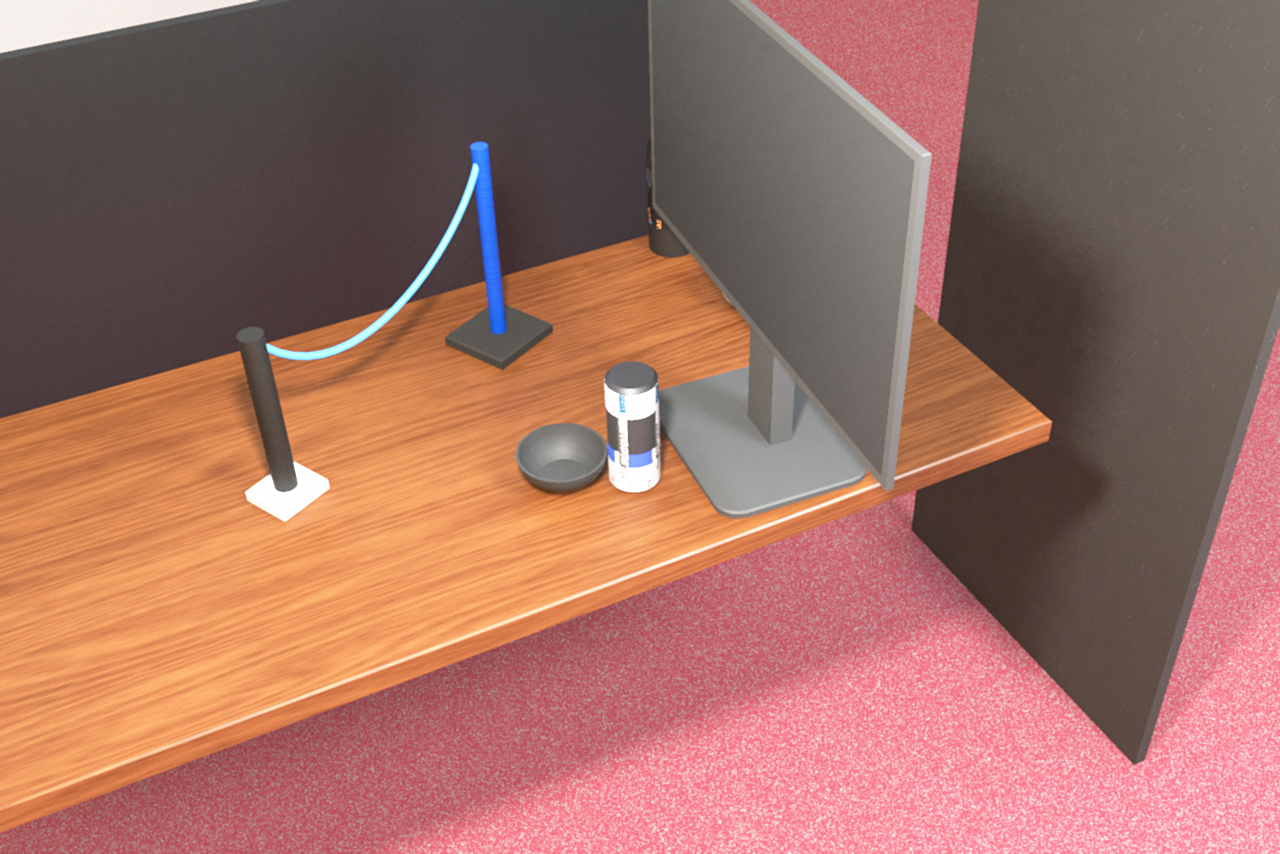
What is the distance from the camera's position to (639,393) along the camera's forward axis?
139.3cm

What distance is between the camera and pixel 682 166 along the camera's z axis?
1.515 m

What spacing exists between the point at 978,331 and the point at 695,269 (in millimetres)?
553

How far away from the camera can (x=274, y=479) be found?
4.788ft

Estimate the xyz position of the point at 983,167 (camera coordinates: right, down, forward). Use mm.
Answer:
(477, -361, 2006)

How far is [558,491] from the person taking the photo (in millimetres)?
1459

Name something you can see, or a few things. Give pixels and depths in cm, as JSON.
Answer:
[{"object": "monitor", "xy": [785, 255], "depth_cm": 132.5}]

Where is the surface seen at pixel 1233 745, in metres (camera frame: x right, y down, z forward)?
(0.878, 0.471, 2.135)

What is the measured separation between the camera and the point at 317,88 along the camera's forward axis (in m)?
1.841

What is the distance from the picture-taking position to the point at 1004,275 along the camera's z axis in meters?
2.037

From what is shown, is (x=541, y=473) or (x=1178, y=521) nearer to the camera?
(x=541, y=473)

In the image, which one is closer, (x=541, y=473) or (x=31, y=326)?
(x=541, y=473)

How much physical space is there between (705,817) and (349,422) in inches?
33.35

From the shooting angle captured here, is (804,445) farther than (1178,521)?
No

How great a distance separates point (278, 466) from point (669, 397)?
42.4cm

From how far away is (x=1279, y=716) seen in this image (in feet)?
7.133

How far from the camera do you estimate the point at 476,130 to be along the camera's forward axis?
6.492ft

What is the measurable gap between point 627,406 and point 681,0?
1.303 ft
